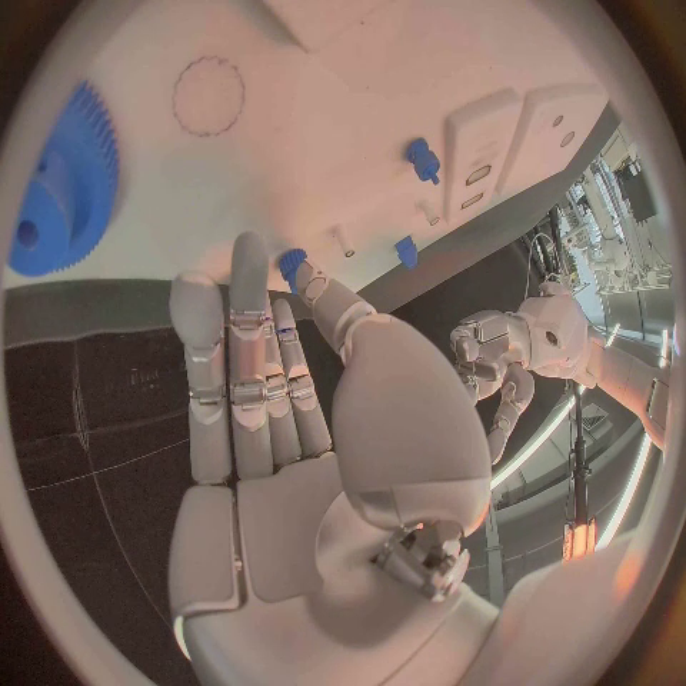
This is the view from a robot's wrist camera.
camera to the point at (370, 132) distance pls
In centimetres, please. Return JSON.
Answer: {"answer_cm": 7.0}
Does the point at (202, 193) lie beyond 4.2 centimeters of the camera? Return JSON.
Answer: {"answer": true}
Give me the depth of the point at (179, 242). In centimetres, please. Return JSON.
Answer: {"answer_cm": 7.6}
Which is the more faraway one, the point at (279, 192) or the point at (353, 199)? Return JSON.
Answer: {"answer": "point at (353, 199)"}
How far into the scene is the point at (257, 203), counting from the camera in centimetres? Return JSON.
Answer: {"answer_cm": 8.4}
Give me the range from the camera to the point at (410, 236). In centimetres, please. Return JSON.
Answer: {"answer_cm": 19.5}
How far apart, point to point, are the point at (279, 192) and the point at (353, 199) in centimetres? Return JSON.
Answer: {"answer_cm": 5.0}
